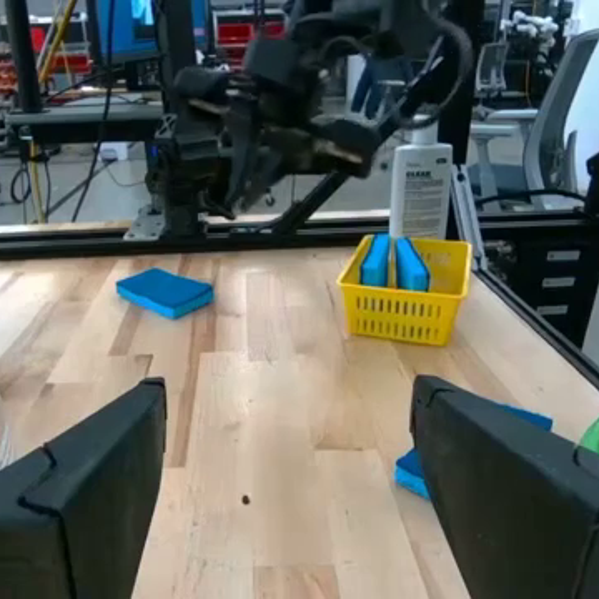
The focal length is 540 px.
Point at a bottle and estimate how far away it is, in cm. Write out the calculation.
Pixel: (421, 185)
Edge pixels: (391, 183), (449, 185)
Size in the image = √((449 - 391)² + (185 - 183)²) = 58 px
True size ≈ 6.9 cm
Depth = focal length · true size / size in the image = 540 · 6.9 / 58 = 64.2 cm
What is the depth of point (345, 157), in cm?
47.9
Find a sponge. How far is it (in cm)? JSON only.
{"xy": [168, 293], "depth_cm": 60.1}
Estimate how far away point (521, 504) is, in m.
0.07
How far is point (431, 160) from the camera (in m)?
0.61
